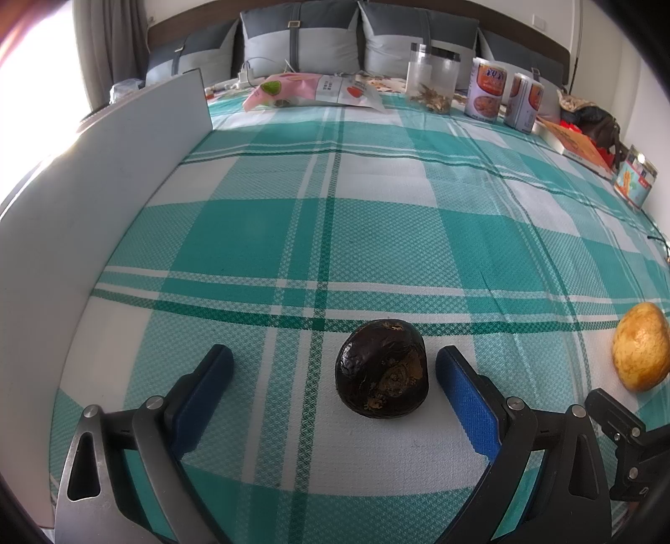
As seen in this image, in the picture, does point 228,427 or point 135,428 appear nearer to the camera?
point 135,428

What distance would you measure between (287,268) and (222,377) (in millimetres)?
71

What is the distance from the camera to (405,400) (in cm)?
8.6

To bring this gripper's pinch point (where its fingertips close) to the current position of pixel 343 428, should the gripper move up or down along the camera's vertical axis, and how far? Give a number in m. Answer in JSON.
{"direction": "down", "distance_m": 0.028}

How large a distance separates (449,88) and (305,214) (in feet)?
1.243

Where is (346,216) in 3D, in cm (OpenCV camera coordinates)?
(1.0, -4.0, 17.1)

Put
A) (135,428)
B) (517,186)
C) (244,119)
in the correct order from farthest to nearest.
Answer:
(244,119) > (517,186) > (135,428)

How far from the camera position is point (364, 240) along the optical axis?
0.157 metres

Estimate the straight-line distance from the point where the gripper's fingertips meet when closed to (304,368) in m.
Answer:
0.023

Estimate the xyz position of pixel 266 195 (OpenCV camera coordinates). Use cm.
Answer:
(-5.0, -6.3, 18.8)

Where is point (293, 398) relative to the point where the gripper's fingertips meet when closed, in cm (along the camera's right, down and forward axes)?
(-1.6, 1.8, -2.8)

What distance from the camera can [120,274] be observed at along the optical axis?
0.144 m

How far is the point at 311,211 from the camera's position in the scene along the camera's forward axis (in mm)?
175

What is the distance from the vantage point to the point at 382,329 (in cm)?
9.4

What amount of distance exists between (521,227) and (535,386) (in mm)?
131

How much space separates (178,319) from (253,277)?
1.99 inches

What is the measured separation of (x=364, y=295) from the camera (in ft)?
0.440

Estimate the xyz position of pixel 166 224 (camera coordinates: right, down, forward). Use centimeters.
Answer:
(-13.1, -4.2, 17.4)

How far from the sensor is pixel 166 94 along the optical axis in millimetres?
180

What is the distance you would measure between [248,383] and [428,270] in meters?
0.113

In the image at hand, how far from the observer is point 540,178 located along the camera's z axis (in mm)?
229

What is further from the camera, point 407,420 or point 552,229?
point 552,229

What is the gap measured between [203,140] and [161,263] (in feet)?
0.718

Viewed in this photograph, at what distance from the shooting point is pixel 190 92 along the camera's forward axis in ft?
0.724

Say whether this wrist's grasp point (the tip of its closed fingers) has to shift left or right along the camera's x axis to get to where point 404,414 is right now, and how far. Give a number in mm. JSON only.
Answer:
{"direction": "right", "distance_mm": 29}

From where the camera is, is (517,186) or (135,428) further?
(517,186)

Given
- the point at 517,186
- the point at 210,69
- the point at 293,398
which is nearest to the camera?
the point at 293,398
